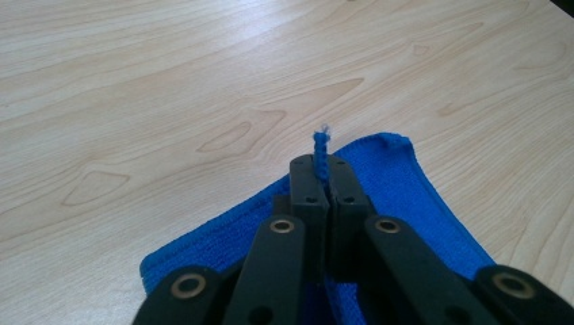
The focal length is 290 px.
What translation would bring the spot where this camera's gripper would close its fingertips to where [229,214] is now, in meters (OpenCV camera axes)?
(-0.038, 0.019, 0.033)

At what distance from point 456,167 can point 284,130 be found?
0.121 m

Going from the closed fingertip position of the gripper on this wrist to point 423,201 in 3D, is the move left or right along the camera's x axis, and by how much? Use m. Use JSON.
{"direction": "right", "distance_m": 0.072}

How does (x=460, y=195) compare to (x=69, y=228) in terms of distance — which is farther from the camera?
(x=460, y=195)

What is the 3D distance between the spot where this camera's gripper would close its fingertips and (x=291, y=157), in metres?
0.066

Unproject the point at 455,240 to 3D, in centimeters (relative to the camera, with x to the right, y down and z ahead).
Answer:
(9.7, 4.5, 16.9)

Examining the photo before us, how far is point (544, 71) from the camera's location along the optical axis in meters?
0.277

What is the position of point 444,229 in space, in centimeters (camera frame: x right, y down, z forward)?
(9.2, 3.9, 17.1)

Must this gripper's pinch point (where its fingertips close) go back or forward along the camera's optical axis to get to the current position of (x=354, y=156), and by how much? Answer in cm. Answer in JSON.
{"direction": "forward", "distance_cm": 6.0}

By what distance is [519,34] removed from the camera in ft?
0.981

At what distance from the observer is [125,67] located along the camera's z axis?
7.27 inches

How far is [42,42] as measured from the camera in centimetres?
18.1

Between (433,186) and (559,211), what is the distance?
0.095 metres

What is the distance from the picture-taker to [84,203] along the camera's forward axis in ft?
0.468

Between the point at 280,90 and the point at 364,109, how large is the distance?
0.200ft

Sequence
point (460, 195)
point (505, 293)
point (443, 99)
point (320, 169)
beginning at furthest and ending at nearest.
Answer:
point (443, 99)
point (460, 195)
point (320, 169)
point (505, 293)

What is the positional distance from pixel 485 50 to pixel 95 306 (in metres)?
0.348

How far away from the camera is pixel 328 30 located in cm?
24.1

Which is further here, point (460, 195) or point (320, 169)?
point (460, 195)

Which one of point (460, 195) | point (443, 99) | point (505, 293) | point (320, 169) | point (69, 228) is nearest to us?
point (505, 293)

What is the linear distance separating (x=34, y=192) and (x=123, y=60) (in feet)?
0.309

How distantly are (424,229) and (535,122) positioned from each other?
160 millimetres

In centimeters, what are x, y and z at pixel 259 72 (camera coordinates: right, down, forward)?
(-2.0, -6.3, 20.4)

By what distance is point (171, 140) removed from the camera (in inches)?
6.59

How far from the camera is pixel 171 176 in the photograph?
0.158 meters

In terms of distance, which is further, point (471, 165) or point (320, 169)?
point (471, 165)

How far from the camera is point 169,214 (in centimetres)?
14.8
